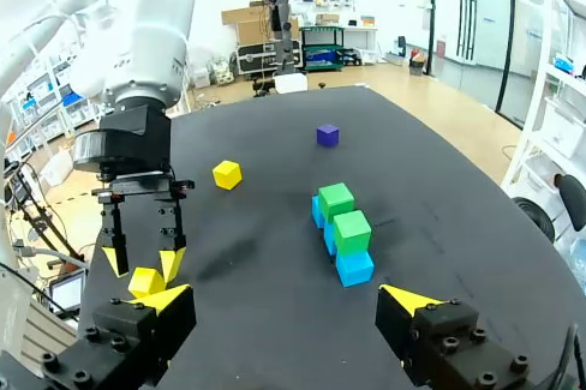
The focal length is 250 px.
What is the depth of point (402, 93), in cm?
281.2
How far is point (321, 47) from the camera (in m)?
3.426
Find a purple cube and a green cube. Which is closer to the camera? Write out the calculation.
Purple cube: at (328, 133), depth ≈ 43.6 cm
Green cube: at (352, 227), depth ≈ 23.2 cm
Comparison: 23.2 < 43.6
Closer: green cube
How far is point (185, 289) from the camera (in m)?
0.098
